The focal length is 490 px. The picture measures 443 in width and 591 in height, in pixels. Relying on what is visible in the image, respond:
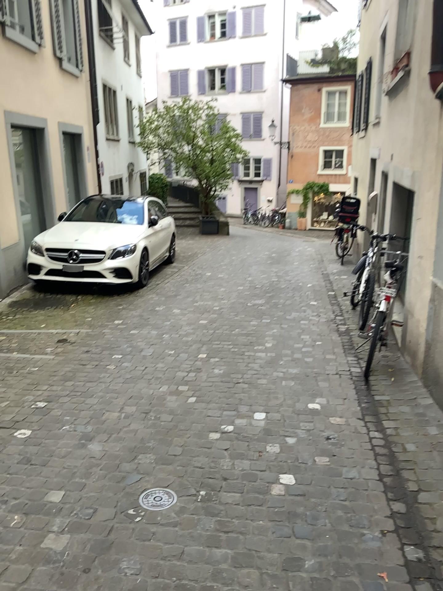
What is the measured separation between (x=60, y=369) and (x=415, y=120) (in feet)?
11.8

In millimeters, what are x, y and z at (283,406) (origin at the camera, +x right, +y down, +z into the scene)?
(457, 847, 3541)

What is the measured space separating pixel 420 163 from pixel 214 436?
2638 millimetres

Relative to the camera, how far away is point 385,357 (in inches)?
171

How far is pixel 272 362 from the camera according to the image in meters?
4.43

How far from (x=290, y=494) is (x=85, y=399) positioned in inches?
69.8

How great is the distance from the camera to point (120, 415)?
3373 mm

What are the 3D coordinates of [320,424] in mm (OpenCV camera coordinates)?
(664, 900, 3252)

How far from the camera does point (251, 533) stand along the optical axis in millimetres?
2230

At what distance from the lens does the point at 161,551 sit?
2.10 metres

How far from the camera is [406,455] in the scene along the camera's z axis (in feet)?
9.34

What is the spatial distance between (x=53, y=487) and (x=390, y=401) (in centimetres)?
233

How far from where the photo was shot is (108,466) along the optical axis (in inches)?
108

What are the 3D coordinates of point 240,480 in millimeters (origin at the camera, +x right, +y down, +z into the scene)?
(104, 1028, 2639)

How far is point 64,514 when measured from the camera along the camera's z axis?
233cm

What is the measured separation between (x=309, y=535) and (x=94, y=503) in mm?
1044

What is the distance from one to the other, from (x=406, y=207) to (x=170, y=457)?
290 cm

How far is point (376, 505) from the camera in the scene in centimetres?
242
